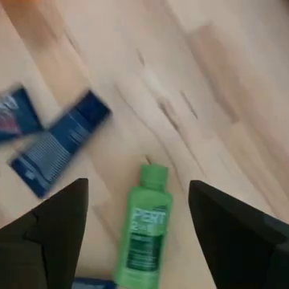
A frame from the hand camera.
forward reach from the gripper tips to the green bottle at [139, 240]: 2.7 inches
